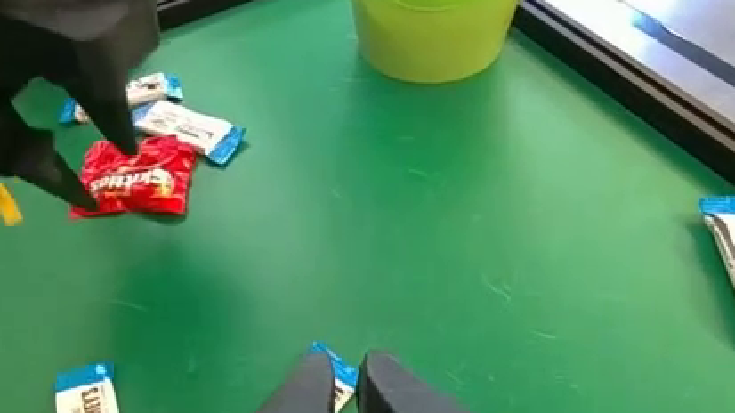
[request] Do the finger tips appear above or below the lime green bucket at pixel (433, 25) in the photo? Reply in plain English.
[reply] The finger tips appear below the lime green bucket at pixel (433, 25) in the photo.
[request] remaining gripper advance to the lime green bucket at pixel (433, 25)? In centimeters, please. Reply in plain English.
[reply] The gripper's remaining advance to be level with the lime green bucket is 32.0 cm.
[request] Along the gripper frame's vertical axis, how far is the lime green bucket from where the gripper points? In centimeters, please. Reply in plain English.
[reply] In the gripper frame, the vertical correction needed to align with the lime green bucket is 7.7 cm up.
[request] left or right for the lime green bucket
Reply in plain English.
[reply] For alignment with the lime green bucket, the direction of travel is right.
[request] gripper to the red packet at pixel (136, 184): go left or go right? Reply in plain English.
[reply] To grasp the red packet at pixel (136, 184), the jaws have to slide left.
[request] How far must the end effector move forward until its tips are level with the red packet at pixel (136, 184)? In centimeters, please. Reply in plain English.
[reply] The approach depth from the fingertips to the red packet at pixel (136, 184) is about 27.4 cm.
